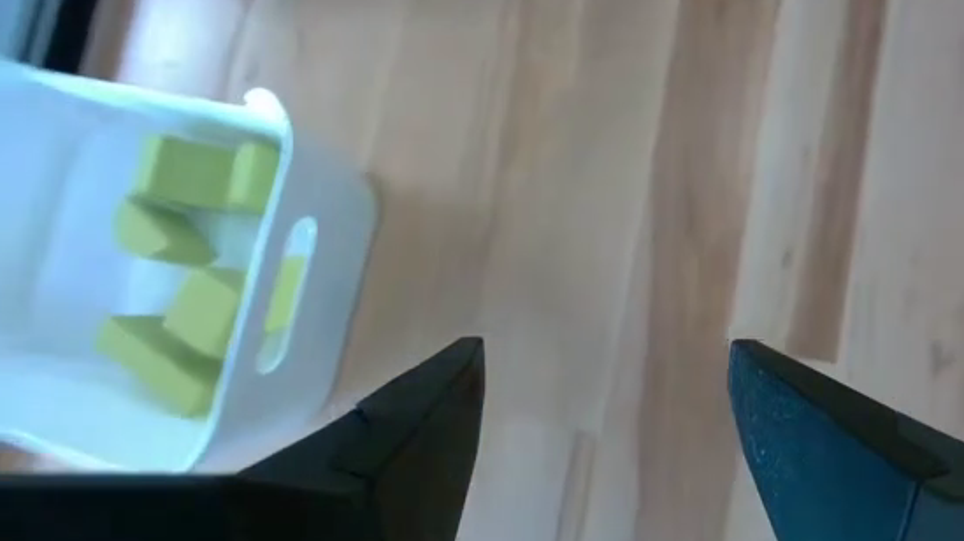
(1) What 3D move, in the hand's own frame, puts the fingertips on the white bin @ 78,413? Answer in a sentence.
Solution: You'd move 20.5 cm left, 7.6 cm down and 9.5 cm forward.
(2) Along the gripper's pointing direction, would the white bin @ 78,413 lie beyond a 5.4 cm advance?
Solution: Yes.
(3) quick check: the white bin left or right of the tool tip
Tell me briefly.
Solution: My answer: left.
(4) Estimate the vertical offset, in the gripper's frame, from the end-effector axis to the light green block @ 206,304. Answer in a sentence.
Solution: It's 4.2 cm down.
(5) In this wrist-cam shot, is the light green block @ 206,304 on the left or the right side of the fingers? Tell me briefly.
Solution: Left, I think.
